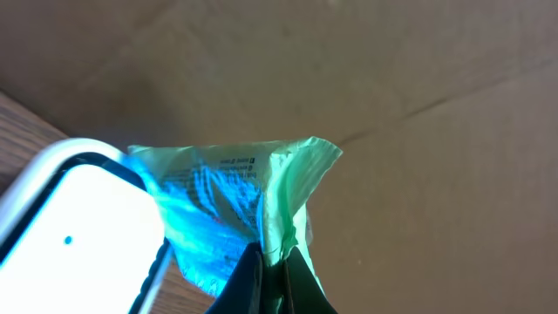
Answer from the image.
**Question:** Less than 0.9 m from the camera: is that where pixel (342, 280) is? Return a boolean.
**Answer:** true

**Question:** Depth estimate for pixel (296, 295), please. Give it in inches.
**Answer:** 2.4

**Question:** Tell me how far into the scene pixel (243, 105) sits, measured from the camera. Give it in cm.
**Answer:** 20.2

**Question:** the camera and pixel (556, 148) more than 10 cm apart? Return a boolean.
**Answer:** true

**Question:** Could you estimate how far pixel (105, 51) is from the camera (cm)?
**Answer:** 18.0

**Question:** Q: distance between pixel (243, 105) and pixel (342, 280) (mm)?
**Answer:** 298

